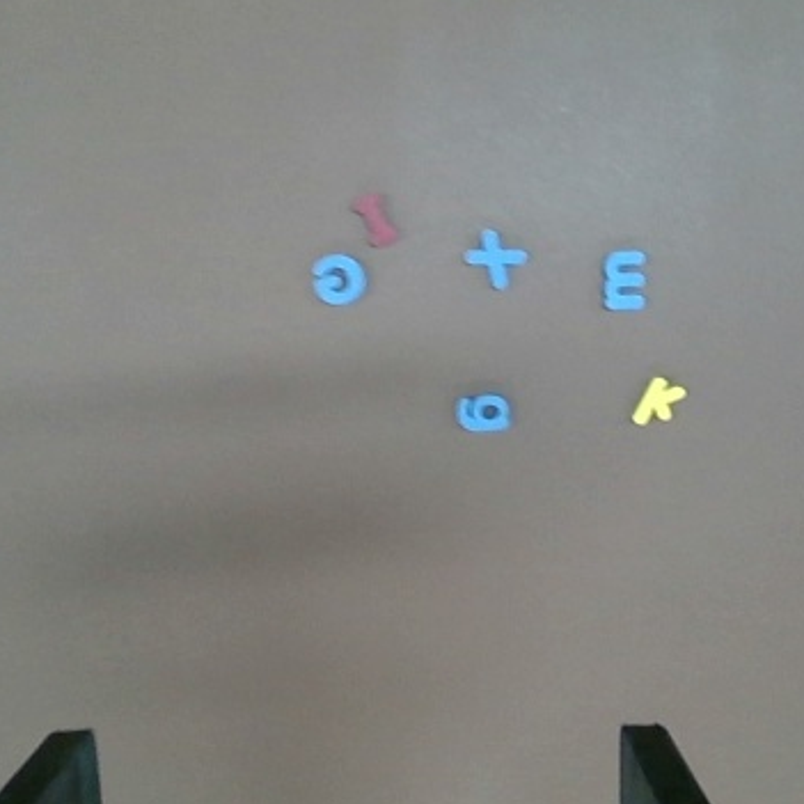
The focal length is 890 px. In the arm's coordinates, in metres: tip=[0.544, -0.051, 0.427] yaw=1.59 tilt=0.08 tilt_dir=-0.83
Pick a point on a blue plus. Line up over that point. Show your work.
Blue plus: pixel (493, 255)
Where the gripper would land: (436, 398)
Gap right in the picture ~ 0.039 m
Gap up in the picture ~ 0.093 m
Picture right, in the arm's axes = (cos(yaw), sin(yaw)) = (cos(1.59), sin(1.59)) = (-0.019, 1.000)
Picture up, in the arm's axes = (-sin(yaw), cos(yaw)) = (-1.000, -0.019)
Move = gap right * picture right + gap up * picture up = 0.039 * (-0.019, 1.000) + 0.093 * (-1.000, -0.019) = (-0.094, 0.037) m
Target = tip + move = (0.544, -0.051) + (-0.094, 0.037) = (0.450, -0.014) m
Length of the move = sqrt((-0.094)**2 + 0.037**2) = 0.101 m
Lined up before the move (within 0.02 m)? 0.101 >= 0.02, so no
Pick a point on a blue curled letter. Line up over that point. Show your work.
Blue curled letter: pixel (340, 278)
Where the gripper would land: (436, 398)
Gap right in the picture ~ -0.061 m
Gap up in the picture ~ 0.080 m
Picture right, in the arm's axes = (cos(yaw), sin(yaw)) = (cos(1.59), sin(1.59)) = (-0.019, 1.000)
Picture up, in the arm's axes = (-sin(yaw), cos(yaw)) = (-1.000, -0.019)
Move = gap right * picture right + gap up * picture up = -0.061 * (-0.019, 1.000) + 0.080 * (-1.000, -0.019) = (-0.079, -0.063) m
Target = tip + move = (0.544, -0.051) + (-0.079, -0.063) = (0.465, -0.114) m
Length of the move = sqrt((-0.079)**2 + (-0.063)**2) = 0.101 m
Lined up before the move (within 0.02 m)? 0.101 >= 0.02, so no
